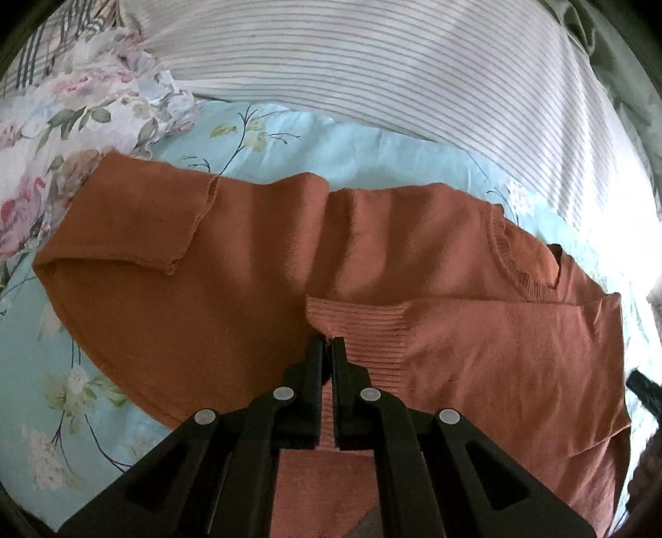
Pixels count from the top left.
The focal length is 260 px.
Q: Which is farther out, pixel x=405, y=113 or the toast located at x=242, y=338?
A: I'd need a view that shows the toast, and this one doesn't.
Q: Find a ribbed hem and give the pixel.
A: x=364, y=327
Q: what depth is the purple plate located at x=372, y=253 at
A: No purple plate in view, so I can't say.
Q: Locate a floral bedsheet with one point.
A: x=351, y=153
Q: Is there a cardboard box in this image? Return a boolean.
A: False
